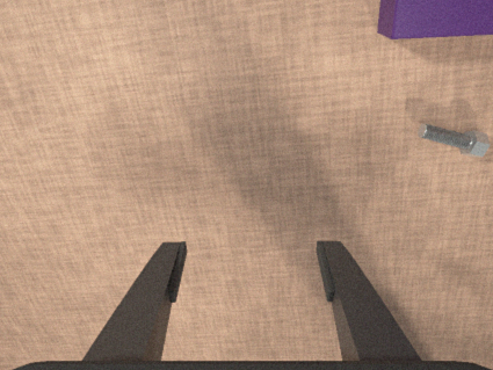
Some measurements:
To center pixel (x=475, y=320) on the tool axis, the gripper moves 0.161 meters right and 0.121 meters down.
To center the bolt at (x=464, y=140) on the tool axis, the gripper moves 0.111 meters right and 0.023 meters up.
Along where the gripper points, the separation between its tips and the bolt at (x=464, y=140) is 0.053 meters.
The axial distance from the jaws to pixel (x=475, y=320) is 0.053 meters.
